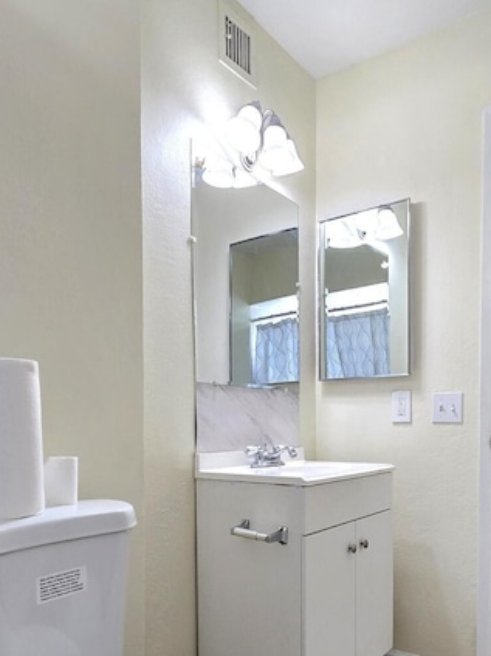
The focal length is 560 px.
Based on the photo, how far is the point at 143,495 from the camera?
4.55 ft

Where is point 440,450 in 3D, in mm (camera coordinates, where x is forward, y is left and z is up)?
(1859, -677, -429)

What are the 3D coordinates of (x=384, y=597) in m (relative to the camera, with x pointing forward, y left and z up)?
(1.68, -0.46, -0.89)

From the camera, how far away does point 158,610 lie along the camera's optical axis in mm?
1450

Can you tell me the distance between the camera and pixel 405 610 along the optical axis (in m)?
1.84

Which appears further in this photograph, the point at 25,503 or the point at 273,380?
the point at 273,380

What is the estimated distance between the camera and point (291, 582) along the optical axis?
136 centimetres

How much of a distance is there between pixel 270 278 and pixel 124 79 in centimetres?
75

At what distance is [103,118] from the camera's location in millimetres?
1474

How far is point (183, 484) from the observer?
160cm

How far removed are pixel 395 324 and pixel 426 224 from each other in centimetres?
35

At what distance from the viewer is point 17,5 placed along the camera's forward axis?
1.34 meters

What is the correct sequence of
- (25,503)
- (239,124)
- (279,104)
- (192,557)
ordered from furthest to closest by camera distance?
(279,104), (239,124), (192,557), (25,503)

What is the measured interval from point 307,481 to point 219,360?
534 mm

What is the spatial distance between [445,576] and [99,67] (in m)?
1.76

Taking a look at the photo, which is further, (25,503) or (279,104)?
(279,104)

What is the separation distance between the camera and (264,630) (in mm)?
1393

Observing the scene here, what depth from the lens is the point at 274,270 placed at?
206 cm

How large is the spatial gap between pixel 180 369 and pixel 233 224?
1.75 feet

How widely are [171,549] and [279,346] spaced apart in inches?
32.7

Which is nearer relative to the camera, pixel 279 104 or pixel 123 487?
pixel 123 487

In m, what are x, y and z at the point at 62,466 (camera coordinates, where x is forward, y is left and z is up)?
(1.10, 0.36, -0.28)

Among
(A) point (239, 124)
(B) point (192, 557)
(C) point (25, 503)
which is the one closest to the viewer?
(C) point (25, 503)
